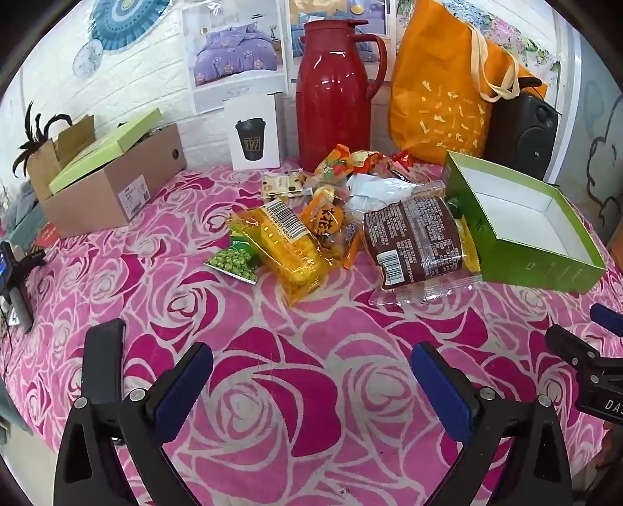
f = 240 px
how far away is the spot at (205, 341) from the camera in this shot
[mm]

About 194 millimeters.

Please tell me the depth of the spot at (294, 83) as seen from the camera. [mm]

About 369 millimeters.

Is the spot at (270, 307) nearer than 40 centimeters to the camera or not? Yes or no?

Yes.

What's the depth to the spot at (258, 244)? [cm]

About 23 centimeters.

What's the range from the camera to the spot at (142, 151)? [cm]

About 32 centimeters.

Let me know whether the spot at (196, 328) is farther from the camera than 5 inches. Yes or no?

Yes.

